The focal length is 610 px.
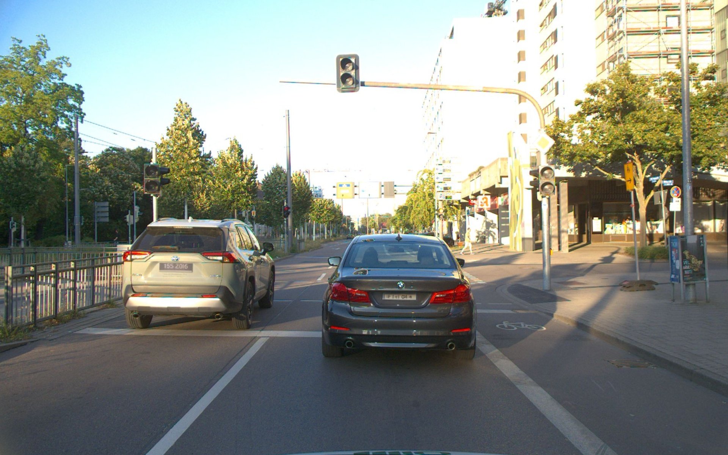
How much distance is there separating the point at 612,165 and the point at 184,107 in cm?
2456

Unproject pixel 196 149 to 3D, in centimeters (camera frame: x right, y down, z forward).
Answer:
(-710, -288, 2508)

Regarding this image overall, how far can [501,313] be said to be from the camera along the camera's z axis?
11594 mm

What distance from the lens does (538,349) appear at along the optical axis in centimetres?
816

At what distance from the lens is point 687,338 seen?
8052mm

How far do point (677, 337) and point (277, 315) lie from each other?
639cm

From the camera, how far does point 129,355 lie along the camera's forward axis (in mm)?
7561

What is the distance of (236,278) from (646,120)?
28894 millimetres

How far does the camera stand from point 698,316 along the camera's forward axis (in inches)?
381

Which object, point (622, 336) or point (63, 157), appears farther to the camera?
point (63, 157)

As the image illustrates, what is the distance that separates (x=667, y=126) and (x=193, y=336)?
33794mm

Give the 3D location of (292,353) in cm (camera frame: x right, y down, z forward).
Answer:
(-97, 154, 767)

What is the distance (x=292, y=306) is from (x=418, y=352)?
5.34m

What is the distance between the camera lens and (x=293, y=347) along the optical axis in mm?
8033

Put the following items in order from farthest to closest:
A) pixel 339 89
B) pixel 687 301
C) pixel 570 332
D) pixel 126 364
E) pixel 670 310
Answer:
pixel 339 89
pixel 687 301
pixel 670 310
pixel 570 332
pixel 126 364

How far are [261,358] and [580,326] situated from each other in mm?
5393

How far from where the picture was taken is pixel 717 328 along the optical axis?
8614 millimetres

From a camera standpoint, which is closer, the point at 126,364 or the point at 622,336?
the point at 126,364

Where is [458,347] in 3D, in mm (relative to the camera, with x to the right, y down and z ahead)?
(927, 1232, 6410)

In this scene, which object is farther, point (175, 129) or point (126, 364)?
point (175, 129)

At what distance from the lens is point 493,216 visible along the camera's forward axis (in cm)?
6232

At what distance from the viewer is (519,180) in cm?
4217

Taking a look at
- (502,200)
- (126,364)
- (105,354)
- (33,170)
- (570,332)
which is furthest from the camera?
(502,200)
